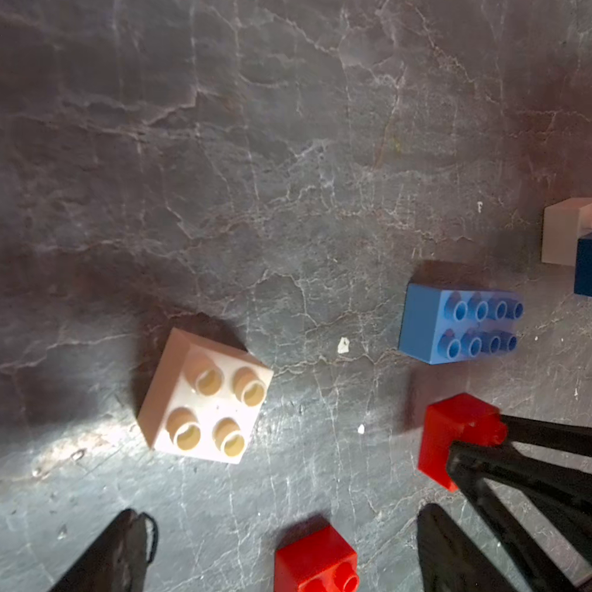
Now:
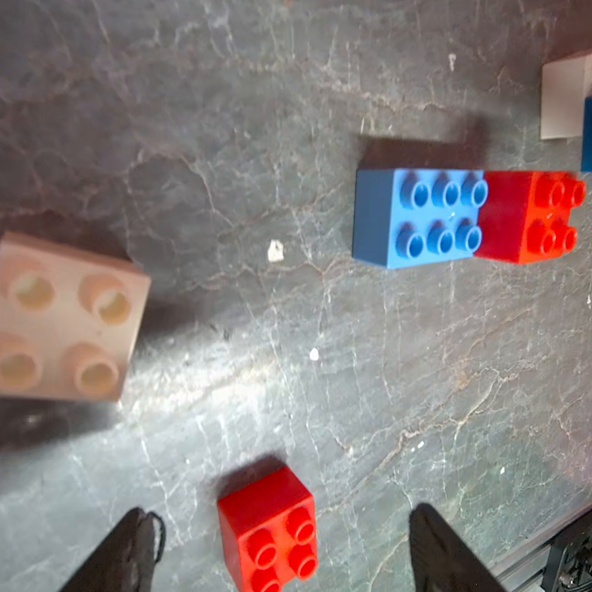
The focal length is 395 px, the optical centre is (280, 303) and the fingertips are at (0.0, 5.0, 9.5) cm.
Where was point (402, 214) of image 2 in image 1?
[445, 324]
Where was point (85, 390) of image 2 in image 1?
[226, 455]
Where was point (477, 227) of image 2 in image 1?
[497, 336]
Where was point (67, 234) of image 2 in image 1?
[209, 330]
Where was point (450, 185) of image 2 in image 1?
[481, 304]
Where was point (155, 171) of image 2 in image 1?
[272, 285]
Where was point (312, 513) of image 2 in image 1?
[355, 568]
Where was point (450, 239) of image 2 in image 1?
[477, 344]
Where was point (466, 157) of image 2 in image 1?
[485, 275]
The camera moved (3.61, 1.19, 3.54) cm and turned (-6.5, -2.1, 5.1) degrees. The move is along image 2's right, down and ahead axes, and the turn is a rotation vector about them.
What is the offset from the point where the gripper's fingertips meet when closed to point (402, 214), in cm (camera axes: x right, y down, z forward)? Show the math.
Same point in image 1: (445, 324)
Lens distortion: small
Corrected for the turn = (445, 324) rotated by (6.5, 2.1, -5.1) degrees = (462, 263)
Disparity in x = 462 − 402 = 60 px
Pixels from centre = 462 − 280 = 182 px
Depth = (focal length × move right − pixels from centre × move ahead) ÷ disparity = (395 × 3.61 − 182 × 3.54) ÷ 60 = (1425.95 − 644.28) ÷ 60 = 781.67 ÷ 60 = 13.0 cm
Right of the camera ≈ 4.0 cm
Down from the camera ≈ -2.8 cm
From the fingertips = (right, down, depth) − fingertips = (4.0, -2.8, 13.0) − (0.0, 5.0, 9.5) = (4.0, -7.8, 3.5) cm
Between the fingers? no
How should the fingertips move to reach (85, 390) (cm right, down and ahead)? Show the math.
Same point in image 1: (226, 455)
Lens distortion: small
Corrected for the turn = (226, 455) rotated by (6.5, 2.1, -5.1) degrees = (254, 408)
Disparity in x = 254 − 85 = 169 px
Pixels from centre = 254 − 280 = -26 px
Depth = (focal length × move right − pixels from centre × move ahead) ÷ disparity = (395 × 3.61 − (-26) × 3.54) ÷ 169 = (1425.95 − (-92.04)) ÷ 169 = 1517.99 ÷ 169 = 9.0 cm
Right of the camera = (x − centre x) × depth ÷ focal length = (85 − 280) × 9.0 ÷ 395 = -4.4 cm
Down from the camera = (y − centre y) × depth ÷ focal length = (390 − 303) × 9.0 ÷ 395 = 2.0 cm
From the fingertips = (right, down, depth) − fingertips = (-4.4, 2.0, 9.0) − (0.0, 5.0, 9.5) = (-4.4, -3.0, -0.5) cm
Between the fingers? no
